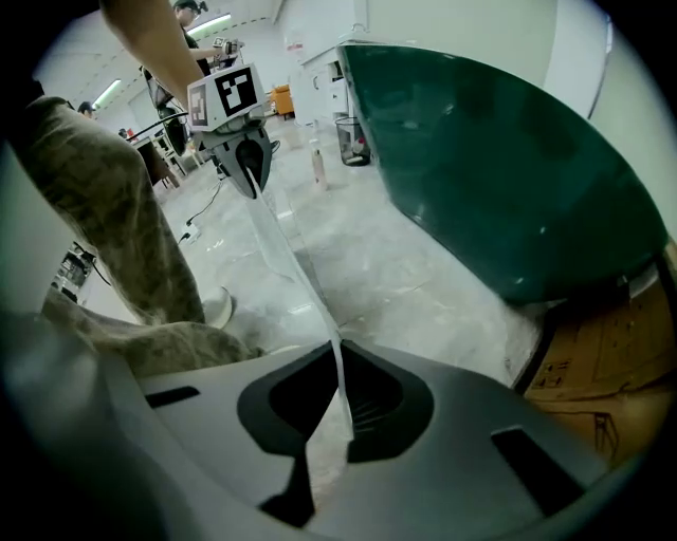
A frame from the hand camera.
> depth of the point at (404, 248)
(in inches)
23.5
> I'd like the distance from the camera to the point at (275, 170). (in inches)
42.6
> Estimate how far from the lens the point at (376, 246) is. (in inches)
24.2
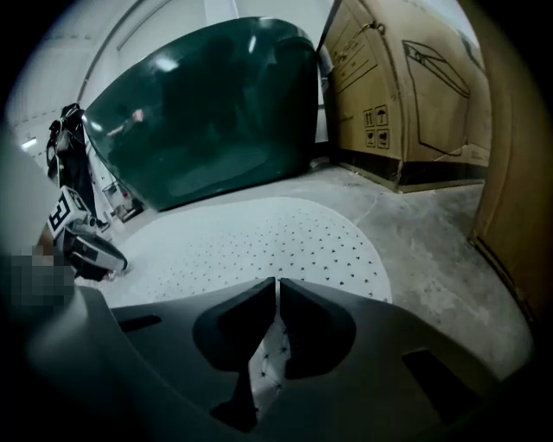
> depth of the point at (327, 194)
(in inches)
10.9
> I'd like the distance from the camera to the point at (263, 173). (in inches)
16.3
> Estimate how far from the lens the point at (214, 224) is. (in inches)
9.5
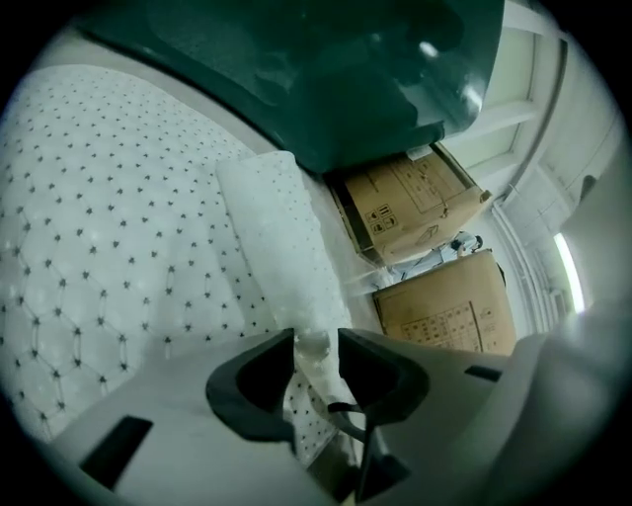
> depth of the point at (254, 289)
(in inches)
4.8
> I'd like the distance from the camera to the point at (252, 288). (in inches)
4.7
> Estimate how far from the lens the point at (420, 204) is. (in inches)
18.0
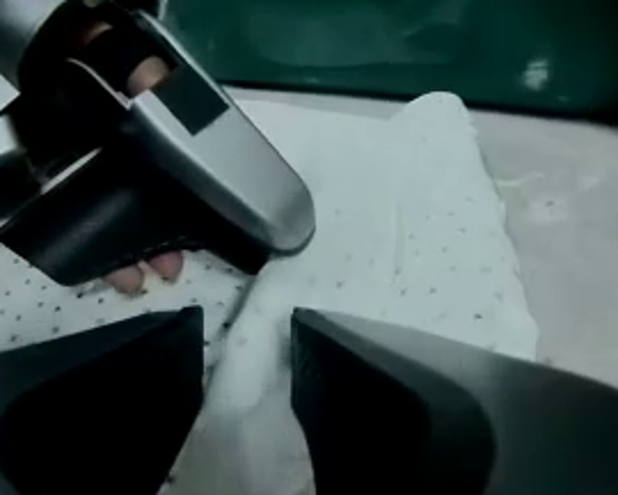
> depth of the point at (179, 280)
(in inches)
7.8
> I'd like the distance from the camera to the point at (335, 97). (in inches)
17.9
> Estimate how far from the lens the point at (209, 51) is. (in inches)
19.0
